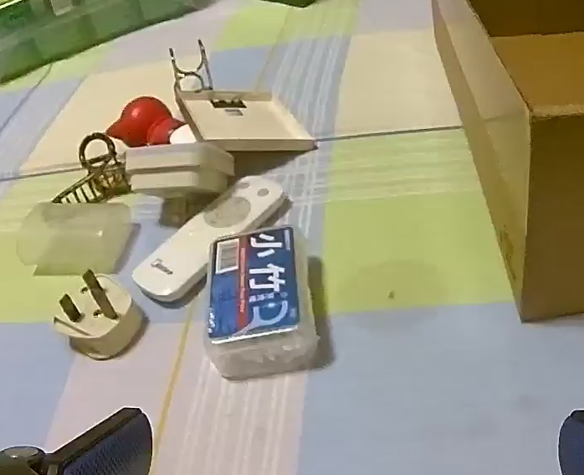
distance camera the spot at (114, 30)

~70.0 centimetres.

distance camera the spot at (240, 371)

~32.2 centimetres.

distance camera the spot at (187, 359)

~34.5 centimetres.

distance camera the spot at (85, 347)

~35.5 centimetres.

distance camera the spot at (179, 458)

~29.7 centimetres.

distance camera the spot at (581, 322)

~30.4 centimetres.

